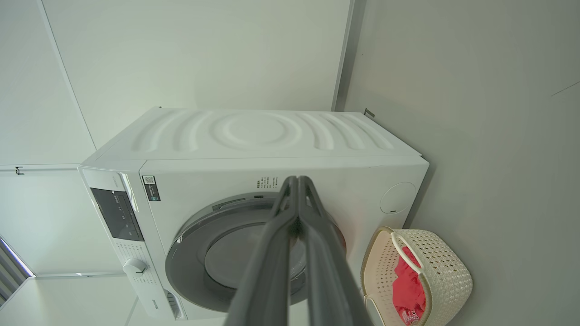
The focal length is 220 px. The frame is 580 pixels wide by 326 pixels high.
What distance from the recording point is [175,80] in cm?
89.2

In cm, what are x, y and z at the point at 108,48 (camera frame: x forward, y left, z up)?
(81.1, 67.6, 49.8)

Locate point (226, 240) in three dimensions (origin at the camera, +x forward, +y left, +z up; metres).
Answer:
(0.574, 0.160, -0.154)

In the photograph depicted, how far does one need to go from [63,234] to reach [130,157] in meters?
1.365

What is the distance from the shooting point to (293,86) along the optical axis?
0.966 m

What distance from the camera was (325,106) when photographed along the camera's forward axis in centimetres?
102.3

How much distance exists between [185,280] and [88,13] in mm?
957

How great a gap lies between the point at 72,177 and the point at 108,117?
0.441 metres

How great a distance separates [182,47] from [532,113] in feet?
3.307

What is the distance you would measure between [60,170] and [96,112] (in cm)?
43.3

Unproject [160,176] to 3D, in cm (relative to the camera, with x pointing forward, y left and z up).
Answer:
(43.6, 25.3, 0.7)

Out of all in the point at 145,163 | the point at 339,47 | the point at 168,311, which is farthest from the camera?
the point at 339,47

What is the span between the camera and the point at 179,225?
0.508 m

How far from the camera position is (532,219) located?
324 mm

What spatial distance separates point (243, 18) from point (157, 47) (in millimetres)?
344

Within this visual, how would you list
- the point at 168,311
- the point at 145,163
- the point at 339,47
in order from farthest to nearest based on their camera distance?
the point at 339,47, the point at 168,311, the point at 145,163

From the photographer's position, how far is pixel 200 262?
0.577m

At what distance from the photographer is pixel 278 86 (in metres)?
0.958

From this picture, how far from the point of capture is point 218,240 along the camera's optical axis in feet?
1.835

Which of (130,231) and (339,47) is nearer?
(130,231)

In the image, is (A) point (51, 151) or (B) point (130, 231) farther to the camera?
(A) point (51, 151)

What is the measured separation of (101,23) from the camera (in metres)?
0.761
